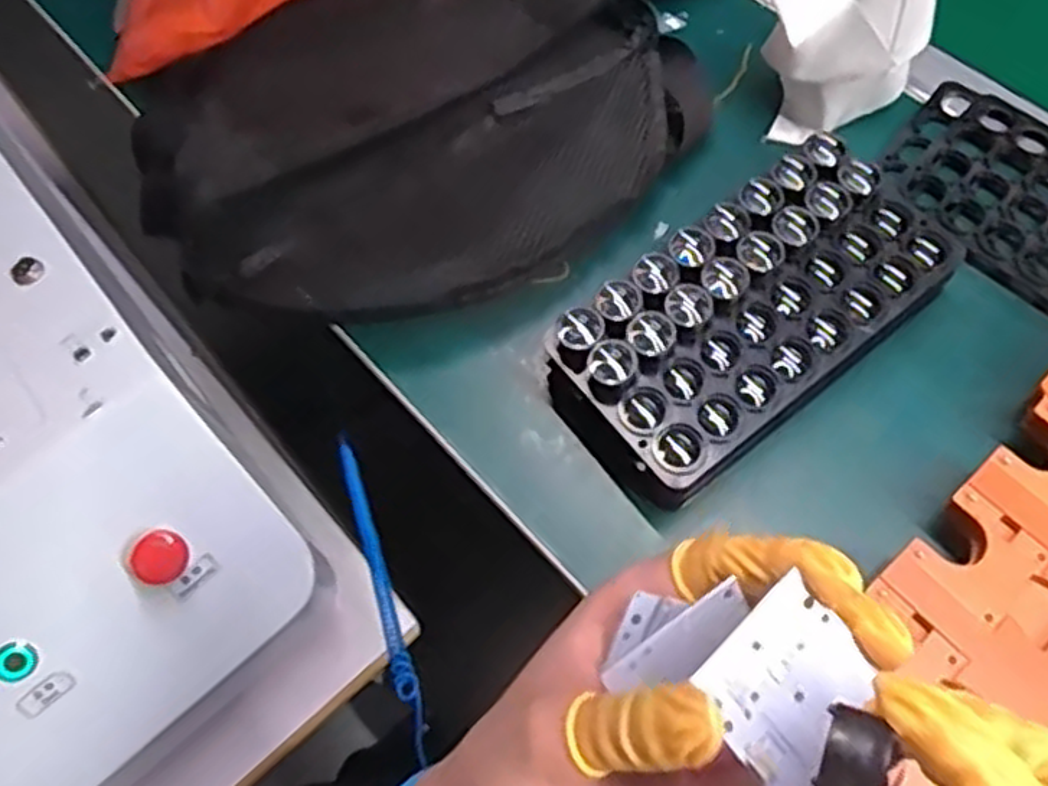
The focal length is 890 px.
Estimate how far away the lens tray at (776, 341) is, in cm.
44.1
